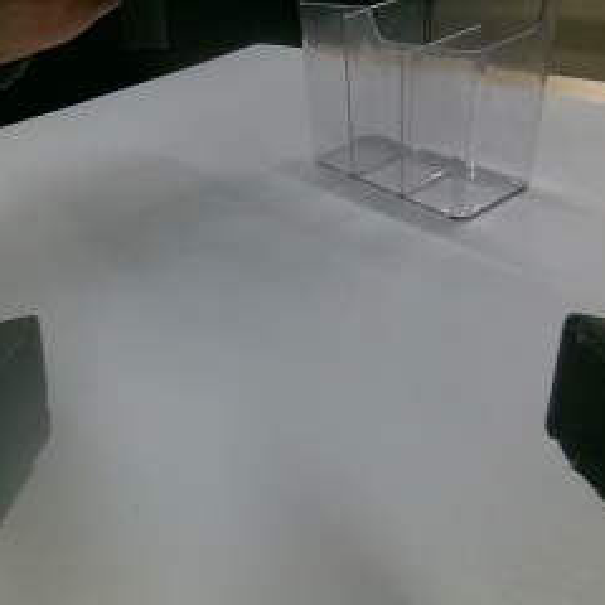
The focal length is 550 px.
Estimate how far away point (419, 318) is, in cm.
23.0
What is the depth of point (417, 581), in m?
0.146
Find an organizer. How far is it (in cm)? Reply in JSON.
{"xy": [424, 69], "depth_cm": 25.6}
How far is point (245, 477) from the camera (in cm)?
18.2
